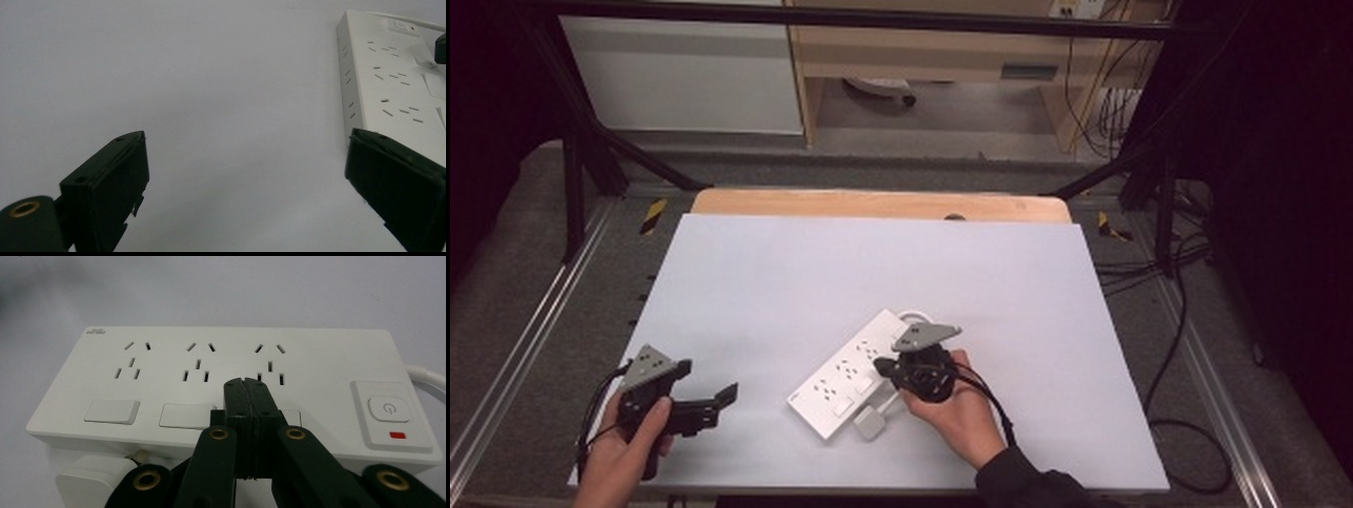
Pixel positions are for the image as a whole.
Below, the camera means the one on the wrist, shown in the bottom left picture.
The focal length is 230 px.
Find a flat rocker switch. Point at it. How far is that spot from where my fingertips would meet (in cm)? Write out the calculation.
Where the fingertips would meet: at (240, 395), depth ≈ 11.2 cm
Flat rocker switch: at (111, 411), depth ≈ 12.5 cm
Forward = object depth − fingertip depth = 12.5 − 11.2 = 1.3 cm
Right of the fingertips ≈ -7.0 cm
Down from the fingertips ≈ 1.0 cm
Total distance = √(forward² + right² + down²) = √(1.3² + (-7.0)² + 1.0²) = 7.2 cm
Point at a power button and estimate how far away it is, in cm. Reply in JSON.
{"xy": [387, 408], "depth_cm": 11.2}
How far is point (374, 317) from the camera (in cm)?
18.5
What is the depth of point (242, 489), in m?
0.121
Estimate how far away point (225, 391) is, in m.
0.093
